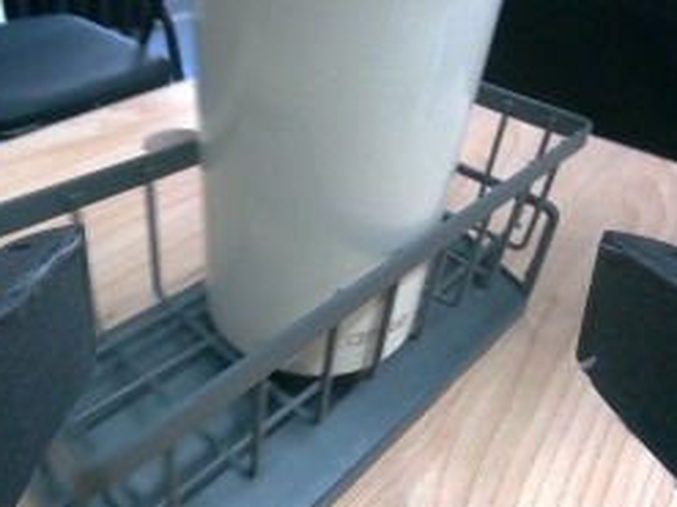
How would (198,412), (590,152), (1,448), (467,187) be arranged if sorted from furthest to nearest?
(590,152), (467,187), (198,412), (1,448)

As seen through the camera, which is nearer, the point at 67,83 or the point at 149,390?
the point at 149,390

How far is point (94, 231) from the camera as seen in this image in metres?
0.321

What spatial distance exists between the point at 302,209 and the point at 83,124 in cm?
32.8

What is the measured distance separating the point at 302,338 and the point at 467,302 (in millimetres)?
156

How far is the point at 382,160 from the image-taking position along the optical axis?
155mm

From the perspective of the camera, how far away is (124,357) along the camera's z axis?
0.207 metres

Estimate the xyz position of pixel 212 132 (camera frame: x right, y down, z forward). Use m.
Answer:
(-0.036, -0.034, 0.166)

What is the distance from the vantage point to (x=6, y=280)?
0.072 meters

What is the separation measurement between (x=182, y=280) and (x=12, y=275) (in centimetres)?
23.1

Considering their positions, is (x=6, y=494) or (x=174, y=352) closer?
(x=6, y=494)

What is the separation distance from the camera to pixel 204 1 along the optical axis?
5.75 inches

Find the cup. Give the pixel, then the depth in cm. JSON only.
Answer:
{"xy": [346, 119], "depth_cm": 14.6}

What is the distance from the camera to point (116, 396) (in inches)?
7.63

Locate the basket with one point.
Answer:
(442, 324)

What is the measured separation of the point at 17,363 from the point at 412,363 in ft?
0.627

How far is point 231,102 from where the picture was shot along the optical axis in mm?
154

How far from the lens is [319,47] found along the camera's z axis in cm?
13.6

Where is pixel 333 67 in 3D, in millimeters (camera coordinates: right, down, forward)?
(-2, -44, 139)
